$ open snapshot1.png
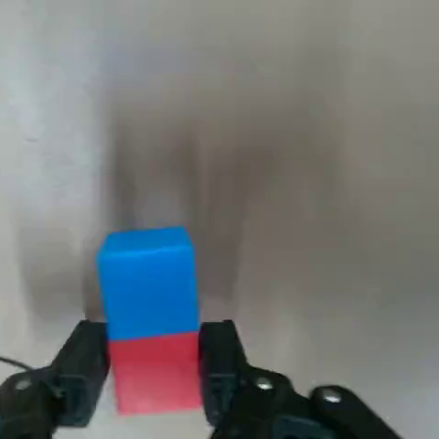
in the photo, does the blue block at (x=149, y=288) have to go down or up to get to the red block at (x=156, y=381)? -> down
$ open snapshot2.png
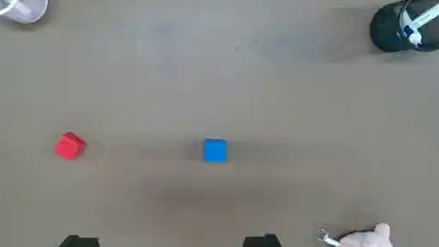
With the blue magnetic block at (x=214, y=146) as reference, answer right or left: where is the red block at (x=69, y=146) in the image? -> left
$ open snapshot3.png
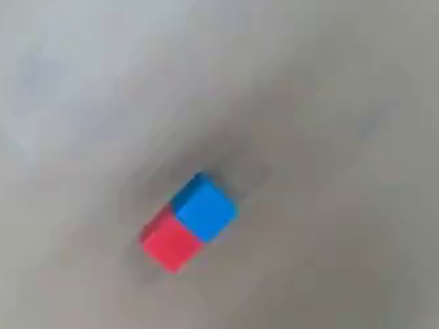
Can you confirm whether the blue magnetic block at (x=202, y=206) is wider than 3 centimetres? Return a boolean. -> true
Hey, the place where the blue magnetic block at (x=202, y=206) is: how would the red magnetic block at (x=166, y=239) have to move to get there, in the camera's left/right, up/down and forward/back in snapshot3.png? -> right 2.7 centimetres, up 2.5 centimetres, back 0.6 centimetres
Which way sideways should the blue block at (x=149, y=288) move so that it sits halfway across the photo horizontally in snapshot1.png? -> right
